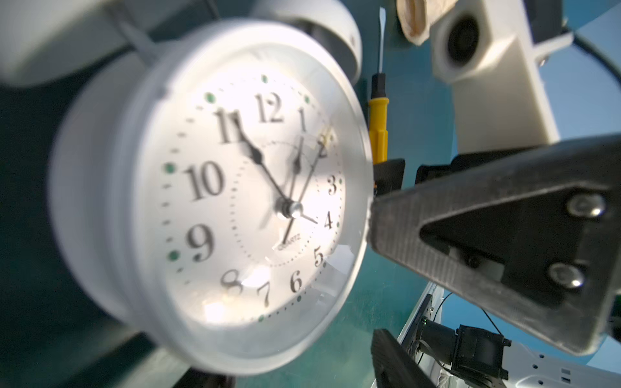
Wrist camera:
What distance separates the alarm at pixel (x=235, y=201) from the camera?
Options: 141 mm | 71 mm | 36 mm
71 mm
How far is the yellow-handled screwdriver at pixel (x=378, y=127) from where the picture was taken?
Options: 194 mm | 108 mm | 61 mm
194 mm
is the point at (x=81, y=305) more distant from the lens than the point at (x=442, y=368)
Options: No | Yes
No
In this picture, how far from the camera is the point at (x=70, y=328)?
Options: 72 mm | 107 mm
72 mm
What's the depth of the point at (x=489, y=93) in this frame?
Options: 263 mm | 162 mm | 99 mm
99 mm
